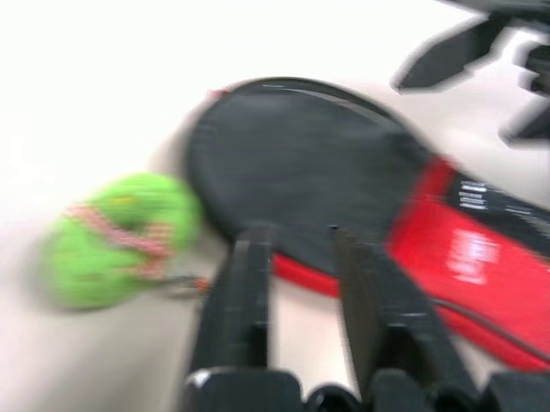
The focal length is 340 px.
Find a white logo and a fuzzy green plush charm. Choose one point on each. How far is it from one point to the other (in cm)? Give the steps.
White logo: pixel (473, 251), depth ≈ 18.6 cm
Fuzzy green plush charm: pixel (115, 242), depth ≈ 16.3 cm
Difference in the image plane ≈ 18.5 cm
Depth difference = 18.6 - 16.3 = 2.3 cm
Straight-line distance = √(difference in the image plane² + depth difference²) = √(18.5² + 2.3²) = 18.6 cm
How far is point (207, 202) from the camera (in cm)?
18.8
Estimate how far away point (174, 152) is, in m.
0.227
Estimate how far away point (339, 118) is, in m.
0.264
